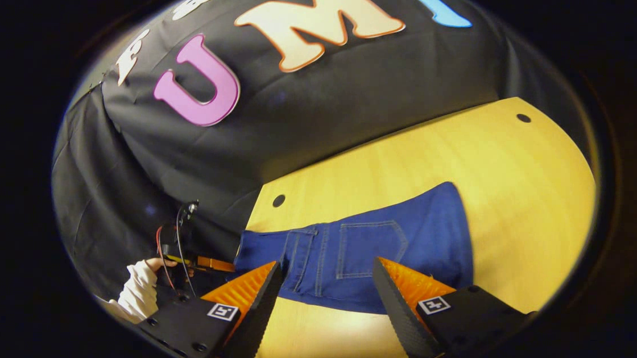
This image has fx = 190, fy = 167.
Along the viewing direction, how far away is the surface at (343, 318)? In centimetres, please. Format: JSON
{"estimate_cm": 23.8}
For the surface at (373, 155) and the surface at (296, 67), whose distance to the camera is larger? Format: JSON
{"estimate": "surface at (373, 155)"}
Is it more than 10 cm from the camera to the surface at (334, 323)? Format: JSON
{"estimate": true}
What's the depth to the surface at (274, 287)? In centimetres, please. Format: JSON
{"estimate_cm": 11.5}
